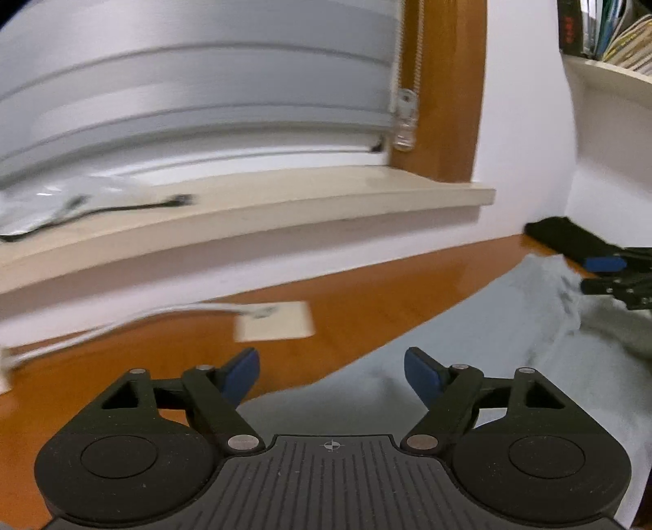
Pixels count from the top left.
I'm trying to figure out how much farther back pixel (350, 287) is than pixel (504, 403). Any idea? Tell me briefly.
From the camera, pixel (350, 287) is more distant than pixel (504, 403) by 278 millimetres.

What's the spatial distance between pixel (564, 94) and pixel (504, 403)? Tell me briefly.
Straight-line distance, pixel (564, 94) to pixel (504, 403): 813 millimetres.

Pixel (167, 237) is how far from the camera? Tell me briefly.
The camera sees pixel (167, 237) at a depth of 227 millimetres.

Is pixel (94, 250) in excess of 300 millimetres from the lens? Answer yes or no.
No.

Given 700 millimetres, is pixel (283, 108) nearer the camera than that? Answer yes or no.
Yes.

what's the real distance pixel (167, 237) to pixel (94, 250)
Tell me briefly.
A straight line from pixel (167, 237) to pixel (94, 250) would be 68 millimetres long.

